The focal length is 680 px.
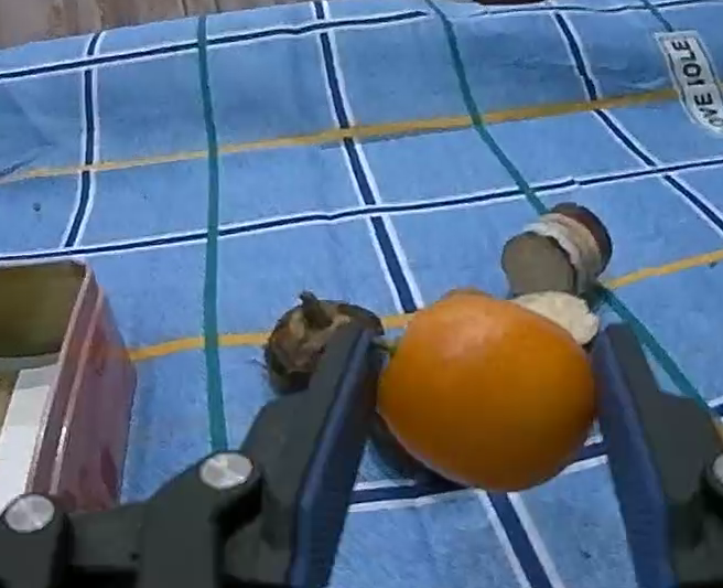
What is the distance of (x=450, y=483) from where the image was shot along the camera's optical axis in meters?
0.195

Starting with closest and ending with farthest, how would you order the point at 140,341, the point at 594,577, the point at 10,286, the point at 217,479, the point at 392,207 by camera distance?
the point at 217,479 → the point at 594,577 → the point at 10,286 → the point at 140,341 → the point at 392,207

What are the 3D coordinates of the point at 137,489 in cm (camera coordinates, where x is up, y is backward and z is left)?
(-6.4, -20.2, 7.3)

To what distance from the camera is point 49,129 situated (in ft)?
1.247

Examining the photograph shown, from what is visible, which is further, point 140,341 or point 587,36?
point 587,36

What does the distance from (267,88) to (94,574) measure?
1.143ft

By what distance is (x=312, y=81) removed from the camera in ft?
1.268

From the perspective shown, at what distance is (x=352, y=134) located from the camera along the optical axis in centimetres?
37.6

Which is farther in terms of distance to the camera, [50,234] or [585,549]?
[50,234]

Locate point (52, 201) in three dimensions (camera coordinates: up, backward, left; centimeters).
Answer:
(4.5, -35.3, 17.7)

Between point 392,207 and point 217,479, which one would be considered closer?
point 217,479

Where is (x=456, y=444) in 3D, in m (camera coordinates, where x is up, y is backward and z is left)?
(-0.026, -0.112, -0.015)

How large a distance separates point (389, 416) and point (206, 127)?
11.91 inches

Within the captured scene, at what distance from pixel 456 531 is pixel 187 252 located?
18.4cm

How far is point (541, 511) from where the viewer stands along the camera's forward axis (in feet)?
0.601

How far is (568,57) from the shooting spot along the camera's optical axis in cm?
38.5

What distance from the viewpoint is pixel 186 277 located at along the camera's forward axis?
289 millimetres

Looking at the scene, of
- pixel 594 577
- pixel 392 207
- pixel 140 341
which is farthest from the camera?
pixel 392 207

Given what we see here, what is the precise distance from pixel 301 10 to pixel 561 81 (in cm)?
17.3

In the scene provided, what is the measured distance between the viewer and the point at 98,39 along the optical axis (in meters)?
0.405

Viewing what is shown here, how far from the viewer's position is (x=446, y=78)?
15.21 inches

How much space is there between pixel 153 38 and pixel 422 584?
362 millimetres
